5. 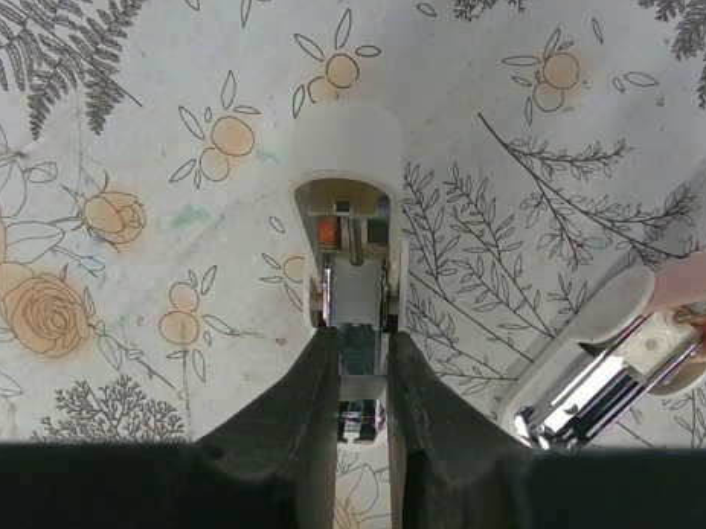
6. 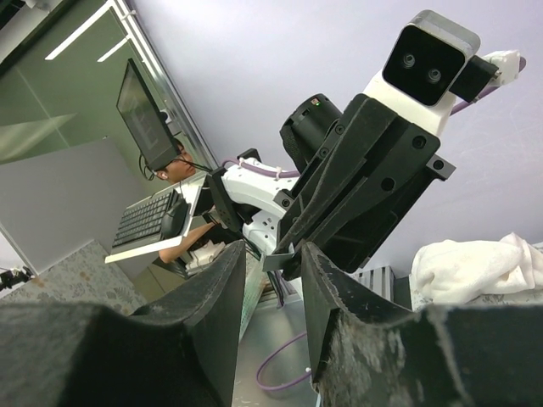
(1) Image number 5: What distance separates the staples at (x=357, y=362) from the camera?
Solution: It's about 159 mm away.
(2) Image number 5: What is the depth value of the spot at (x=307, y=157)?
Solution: Its depth is about 104 mm.
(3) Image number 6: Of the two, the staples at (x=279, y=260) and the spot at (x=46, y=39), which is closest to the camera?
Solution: It looks like the staples at (x=279, y=260) is nearer.
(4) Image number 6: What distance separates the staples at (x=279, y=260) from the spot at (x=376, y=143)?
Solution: I'd say 94 mm.
